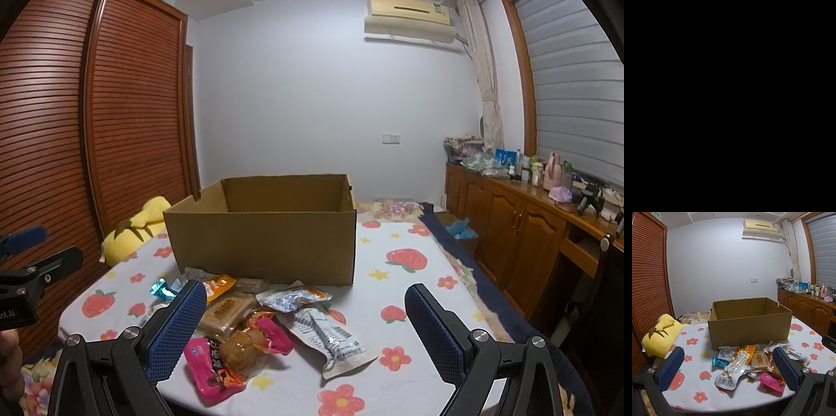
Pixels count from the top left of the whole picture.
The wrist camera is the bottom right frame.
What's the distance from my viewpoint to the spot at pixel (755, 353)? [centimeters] 30.9 centimeters.
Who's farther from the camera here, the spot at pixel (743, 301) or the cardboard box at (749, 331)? The spot at pixel (743, 301) is further away.
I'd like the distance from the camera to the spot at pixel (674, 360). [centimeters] Somewhere near 7.8 centimeters.
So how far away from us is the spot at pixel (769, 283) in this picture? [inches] Approximately 88.4 inches.
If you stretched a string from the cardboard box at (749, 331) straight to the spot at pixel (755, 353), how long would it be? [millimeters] Roughly 76 millimeters.
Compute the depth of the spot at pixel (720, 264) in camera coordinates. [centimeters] Estimated at 198.9 centimeters.
